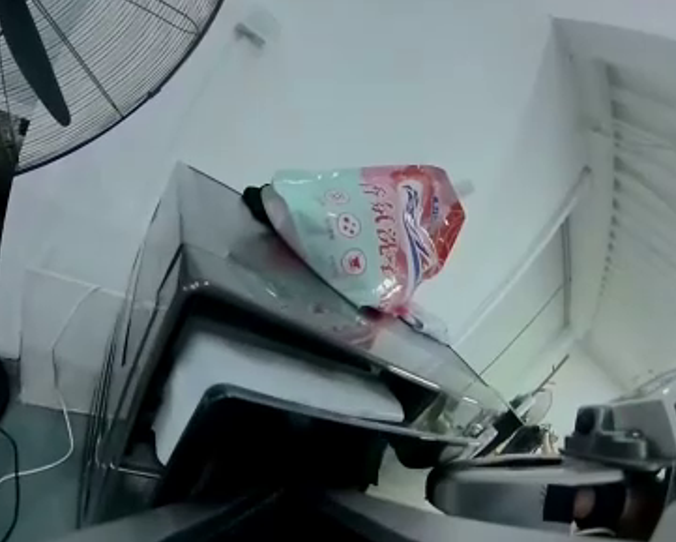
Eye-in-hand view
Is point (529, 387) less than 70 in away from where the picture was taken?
nope
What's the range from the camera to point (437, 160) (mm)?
1120 mm
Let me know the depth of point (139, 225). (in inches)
26.3 in
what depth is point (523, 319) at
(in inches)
113.5 in
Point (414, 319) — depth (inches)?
17.0 in
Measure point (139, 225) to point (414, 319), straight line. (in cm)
72.4 cm
